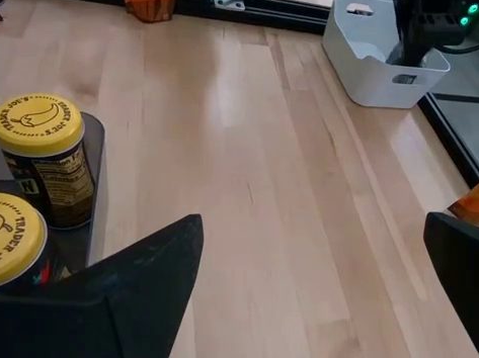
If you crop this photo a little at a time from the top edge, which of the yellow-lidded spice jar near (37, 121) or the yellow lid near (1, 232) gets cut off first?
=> the yellow-lidded spice jar
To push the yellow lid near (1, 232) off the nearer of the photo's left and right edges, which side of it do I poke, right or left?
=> right
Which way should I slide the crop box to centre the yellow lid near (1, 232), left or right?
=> left
